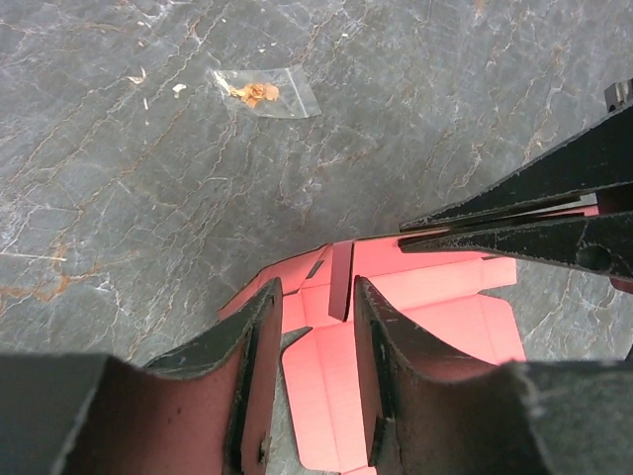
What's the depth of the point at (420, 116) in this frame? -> 28.9 centimetres
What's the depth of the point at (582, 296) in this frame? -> 28.5 centimetres
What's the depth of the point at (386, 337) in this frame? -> 9.0 centimetres
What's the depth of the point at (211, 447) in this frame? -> 6.4 centimetres
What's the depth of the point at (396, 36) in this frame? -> 30.3 centimetres
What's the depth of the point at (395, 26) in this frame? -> 30.5 centimetres
